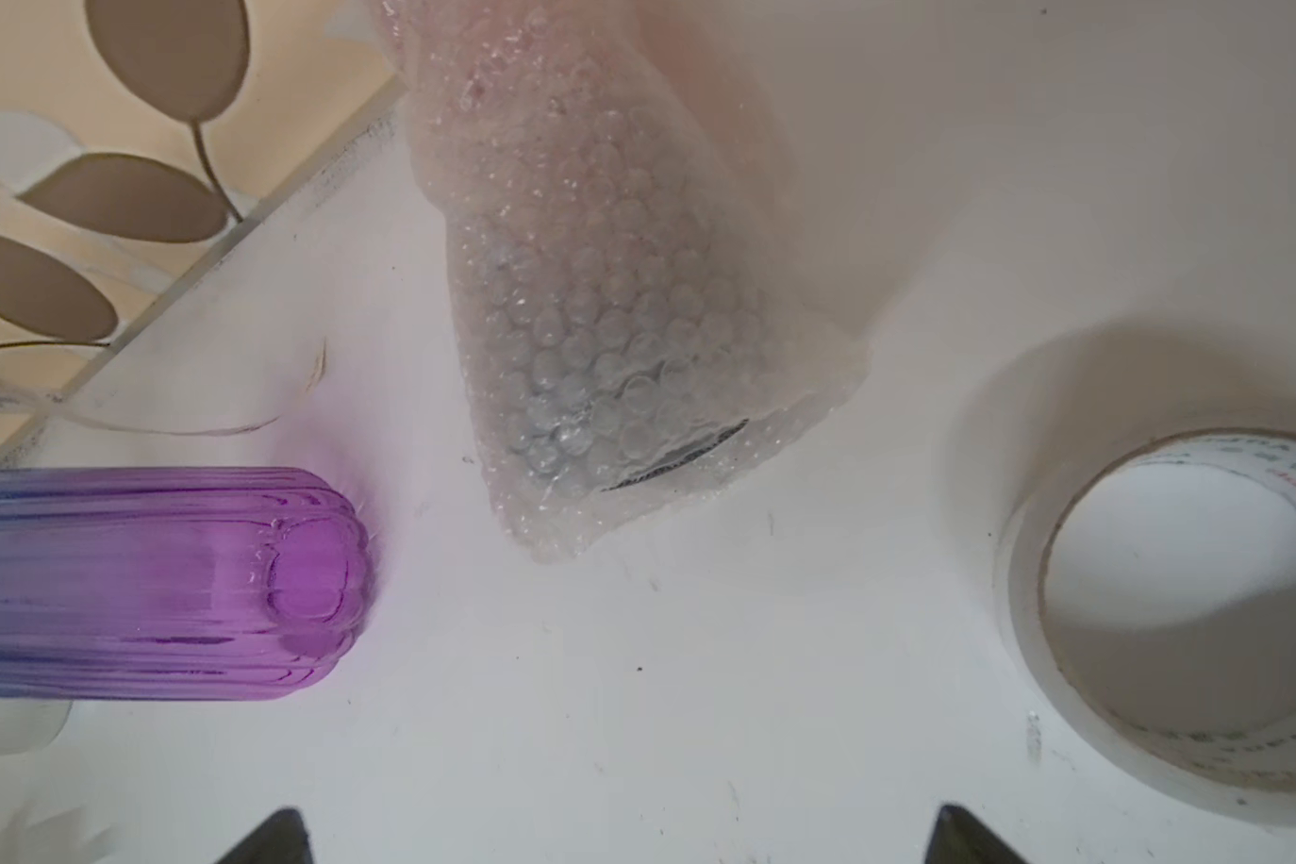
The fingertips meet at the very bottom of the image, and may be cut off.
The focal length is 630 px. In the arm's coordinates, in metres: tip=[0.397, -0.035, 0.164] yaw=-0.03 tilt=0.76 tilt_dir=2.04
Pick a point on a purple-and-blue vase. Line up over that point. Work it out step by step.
Purple-and-blue vase: at (80, 589)
Spot straight below the gripper: (777, 716)
Gap right in the picture ≈ -0.210 m
Gap up in the picture ≈ 0.040 m
Picture right, in the arm's axes = (cos(yaw), sin(yaw)) = (cos(-0.03), sin(-0.03)) = (1.000, -0.030)
Picture up, in the arm's axes = (-sin(yaw), cos(yaw)) = (0.030, 1.000)
Move = gap right × picture right + gap up × picture up = -0.210 × (1.000, -0.030) + 0.040 × (0.030, 1.000) = (-0.209, 0.046) m
Target = tip + move = (0.397, -0.035) + (-0.209, 0.046) = (0.188, 0.011) m
Length of the move = √((-0.209)² + 0.046²) = 0.214 m
Lined up to begin with (within 0.02 m)? 0.214 ≥ 0.02, so no
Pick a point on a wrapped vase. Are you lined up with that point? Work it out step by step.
Wrapped vase: at (598, 325)
Spot straight below the gripper: (777, 716)
Gap right in the picture ≈ -0.024 m
Gap up in the picture ≈ 0.103 m
Picture right, in the arm's axes = (cos(yaw), sin(yaw)) = (cos(-0.03), sin(-0.03)) = (1.000, -0.030)
Picture up, in the arm's axes = (-sin(yaw), cos(yaw)) = (0.030, 1.000)
Move = gap right × picture right + gap up × picture up = -0.024 × (1.000, -0.030) + 0.103 × (0.030, 1.000) = (-0.021, 0.104) m
Target = tip + move = (0.397, -0.035) + (-0.021, 0.104) = (0.376, 0.069) m
Length of the move = √((-0.021)² + 0.104²) = 0.106 m
Lined up (within 0.02 m)? 0.106 ≥ 0.02, so no
